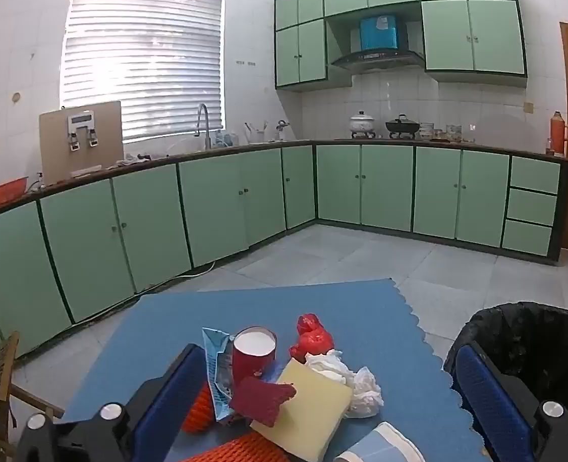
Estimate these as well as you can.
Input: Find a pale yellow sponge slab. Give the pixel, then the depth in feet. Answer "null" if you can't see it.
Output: (x=314, y=410), 0.9 feet
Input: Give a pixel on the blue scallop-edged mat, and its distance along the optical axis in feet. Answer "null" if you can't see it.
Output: (x=372, y=311), 1.7 feet
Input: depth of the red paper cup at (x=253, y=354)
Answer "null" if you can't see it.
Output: about 1.1 feet
